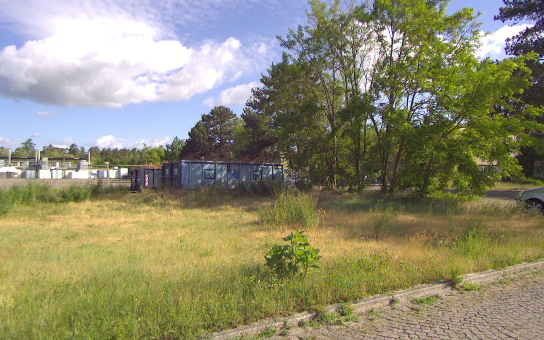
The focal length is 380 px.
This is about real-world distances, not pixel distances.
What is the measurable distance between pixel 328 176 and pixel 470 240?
45.8 feet

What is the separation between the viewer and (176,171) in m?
18.8

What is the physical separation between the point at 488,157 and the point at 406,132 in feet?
9.71

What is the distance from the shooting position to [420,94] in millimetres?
16862

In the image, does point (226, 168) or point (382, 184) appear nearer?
point (382, 184)

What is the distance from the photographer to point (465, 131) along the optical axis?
56.3 feet

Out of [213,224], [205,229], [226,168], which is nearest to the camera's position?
[205,229]

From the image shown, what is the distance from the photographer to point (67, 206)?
1247cm

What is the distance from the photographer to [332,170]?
17189mm

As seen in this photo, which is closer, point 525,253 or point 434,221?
point 525,253

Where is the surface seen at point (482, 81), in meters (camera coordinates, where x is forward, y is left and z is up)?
(13.05, -6.88, 2.79)

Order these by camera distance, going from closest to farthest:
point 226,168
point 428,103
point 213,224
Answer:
point 213,224
point 428,103
point 226,168

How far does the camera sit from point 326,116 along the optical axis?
16426 mm

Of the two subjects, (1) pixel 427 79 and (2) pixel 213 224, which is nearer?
(2) pixel 213 224

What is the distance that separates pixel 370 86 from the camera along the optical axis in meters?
16.0

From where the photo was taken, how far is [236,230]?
357 inches

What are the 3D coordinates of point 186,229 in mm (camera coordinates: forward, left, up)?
(9046, 2065, -1385)

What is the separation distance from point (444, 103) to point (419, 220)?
18.5 ft

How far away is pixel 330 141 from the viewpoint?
18.0 meters

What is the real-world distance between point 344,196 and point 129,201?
8.50 metres

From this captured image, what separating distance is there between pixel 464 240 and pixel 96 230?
780 centimetres

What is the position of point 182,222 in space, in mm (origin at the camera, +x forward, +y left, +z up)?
(10305, 2471, -1386)

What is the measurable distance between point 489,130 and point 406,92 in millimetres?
3602
